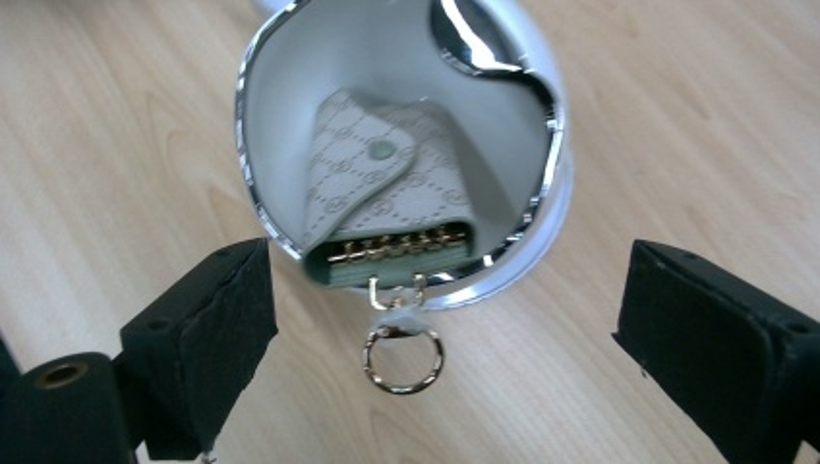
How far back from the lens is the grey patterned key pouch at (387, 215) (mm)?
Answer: It's about 149 mm away.
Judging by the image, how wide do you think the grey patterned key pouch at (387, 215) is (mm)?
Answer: I'd estimate 60 mm.
